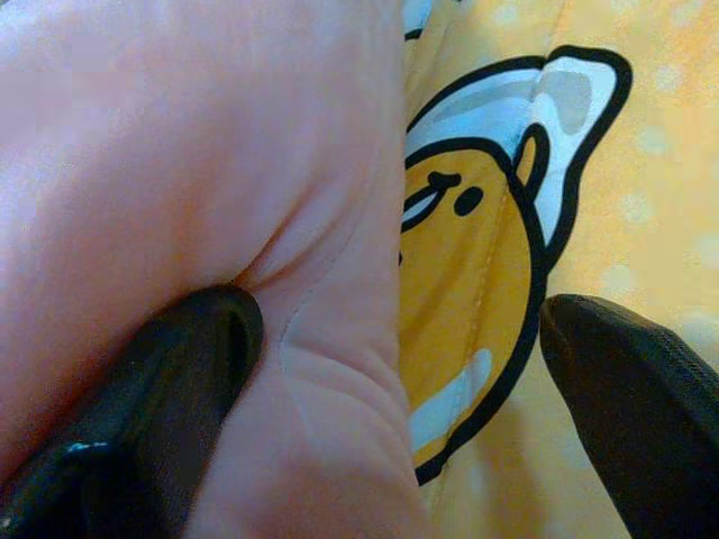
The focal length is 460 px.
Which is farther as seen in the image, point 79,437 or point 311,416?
point 311,416

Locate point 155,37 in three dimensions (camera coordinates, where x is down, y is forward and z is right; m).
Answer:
(-0.038, 0.077, -0.034)

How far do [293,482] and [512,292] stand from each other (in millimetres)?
105

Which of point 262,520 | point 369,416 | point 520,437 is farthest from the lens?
point 520,437

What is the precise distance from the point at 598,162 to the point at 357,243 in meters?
0.098

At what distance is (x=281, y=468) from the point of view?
3.54 inches

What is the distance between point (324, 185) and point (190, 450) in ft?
0.201

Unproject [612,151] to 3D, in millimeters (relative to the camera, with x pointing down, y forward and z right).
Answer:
(-40, 159, 89)

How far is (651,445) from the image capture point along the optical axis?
0.068 metres

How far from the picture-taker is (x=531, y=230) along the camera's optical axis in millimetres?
166

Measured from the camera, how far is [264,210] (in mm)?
94

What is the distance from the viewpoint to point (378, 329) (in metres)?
0.125

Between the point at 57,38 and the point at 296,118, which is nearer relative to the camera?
the point at 57,38

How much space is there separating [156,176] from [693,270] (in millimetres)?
145

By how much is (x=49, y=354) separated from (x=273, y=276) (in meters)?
0.049

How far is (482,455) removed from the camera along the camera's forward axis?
15.0 cm

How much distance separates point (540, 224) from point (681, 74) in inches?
2.64

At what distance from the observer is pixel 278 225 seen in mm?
99

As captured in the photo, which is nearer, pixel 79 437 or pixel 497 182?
pixel 79 437

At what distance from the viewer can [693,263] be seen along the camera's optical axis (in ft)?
0.442

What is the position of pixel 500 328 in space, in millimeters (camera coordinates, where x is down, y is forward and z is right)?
(22, 160, 50)

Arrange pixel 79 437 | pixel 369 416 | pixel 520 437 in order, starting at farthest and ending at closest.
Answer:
pixel 520 437
pixel 369 416
pixel 79 437

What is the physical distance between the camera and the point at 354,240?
12.1 centimetres
